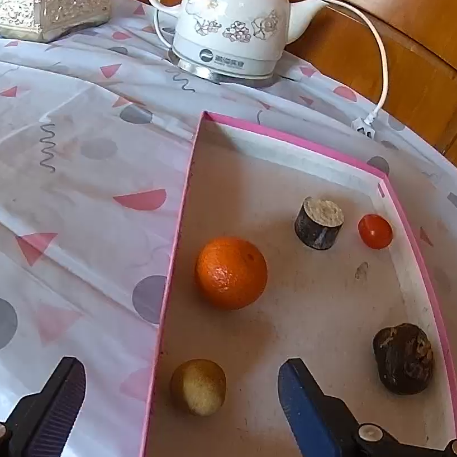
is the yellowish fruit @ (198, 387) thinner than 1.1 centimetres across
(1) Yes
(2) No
(2)
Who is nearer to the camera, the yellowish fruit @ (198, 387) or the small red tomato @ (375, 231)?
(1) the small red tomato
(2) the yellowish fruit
(2)
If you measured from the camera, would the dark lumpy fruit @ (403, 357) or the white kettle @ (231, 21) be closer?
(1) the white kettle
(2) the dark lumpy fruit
(2)
